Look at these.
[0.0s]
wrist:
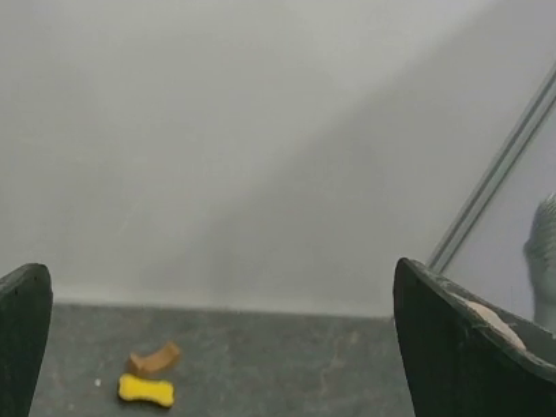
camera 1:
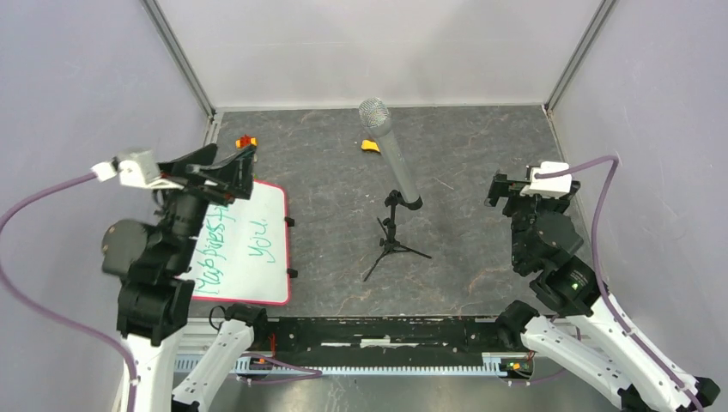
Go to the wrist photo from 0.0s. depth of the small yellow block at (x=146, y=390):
0.74 metres.
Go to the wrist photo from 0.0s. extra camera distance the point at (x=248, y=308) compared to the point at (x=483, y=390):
0.92 metres.
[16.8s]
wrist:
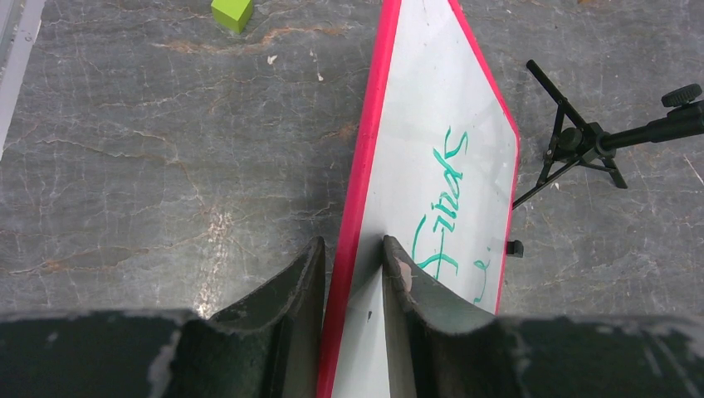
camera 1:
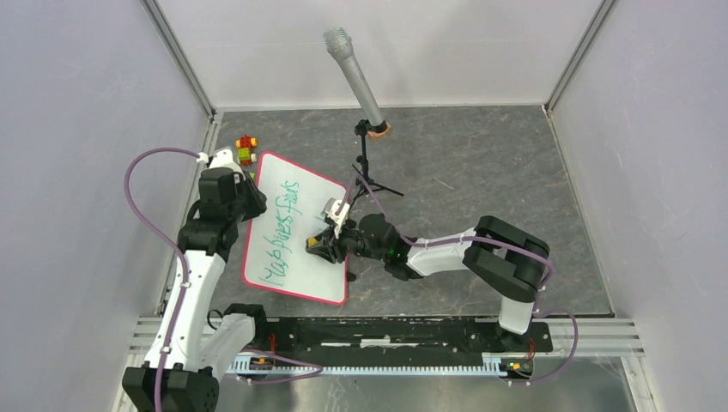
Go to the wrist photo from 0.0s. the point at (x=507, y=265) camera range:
1.06 metres.
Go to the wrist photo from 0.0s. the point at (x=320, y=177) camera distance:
0.95 metres.
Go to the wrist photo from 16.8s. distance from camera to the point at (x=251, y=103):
0.33 metres.
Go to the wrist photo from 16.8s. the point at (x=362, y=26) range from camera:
0.36 metres.
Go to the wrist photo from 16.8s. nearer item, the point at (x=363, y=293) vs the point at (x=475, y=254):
The point at (x=363, y=293).
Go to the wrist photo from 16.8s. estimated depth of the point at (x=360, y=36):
0.35 metres.
